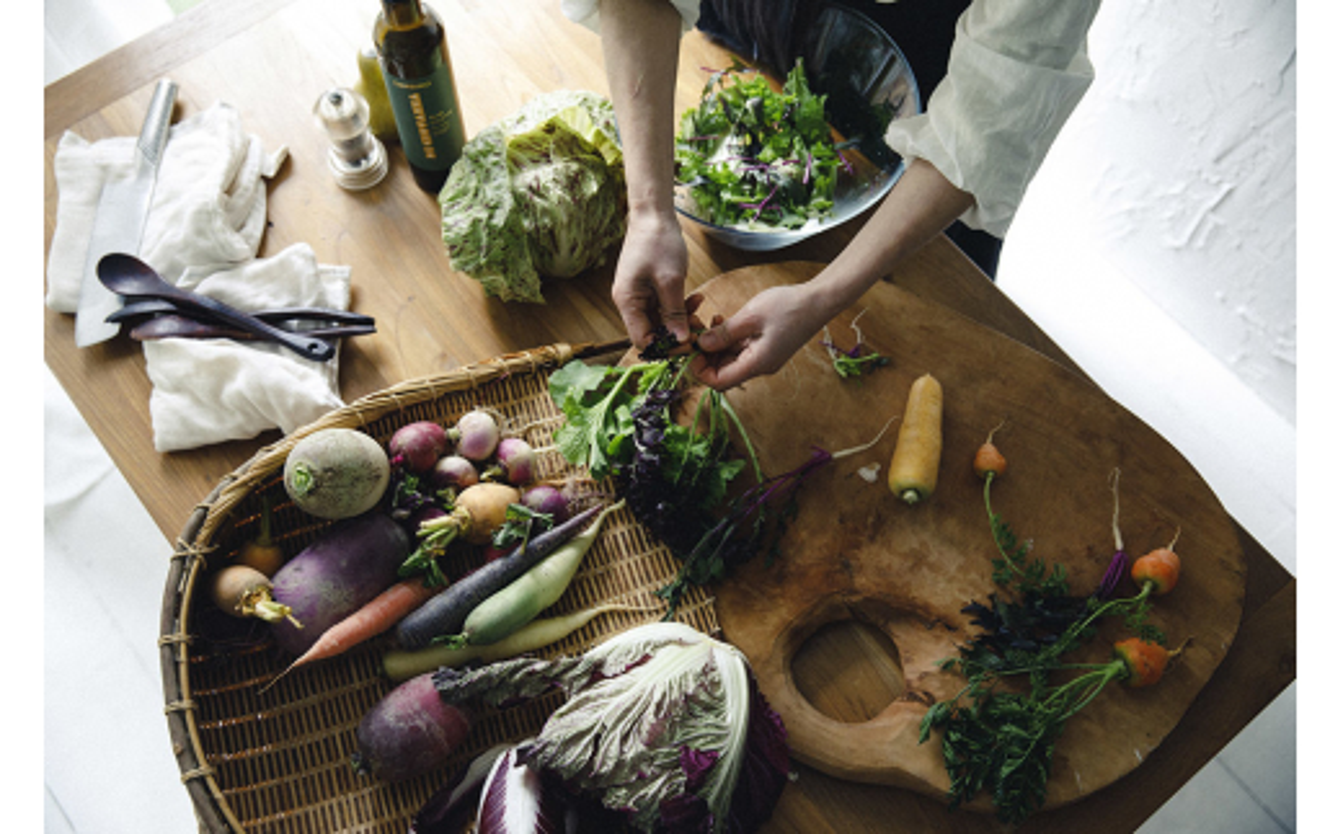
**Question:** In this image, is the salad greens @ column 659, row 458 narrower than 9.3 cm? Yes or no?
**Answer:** No.

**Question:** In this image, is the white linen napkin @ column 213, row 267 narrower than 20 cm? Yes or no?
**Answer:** No.

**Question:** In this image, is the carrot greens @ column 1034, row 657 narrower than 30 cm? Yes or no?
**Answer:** Yes.

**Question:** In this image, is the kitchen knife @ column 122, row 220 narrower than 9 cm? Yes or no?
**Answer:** Yes.

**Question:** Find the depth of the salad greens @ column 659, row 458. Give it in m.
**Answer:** 0.958 m.

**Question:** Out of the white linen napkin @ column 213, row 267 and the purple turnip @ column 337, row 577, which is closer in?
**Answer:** The purple turnip.

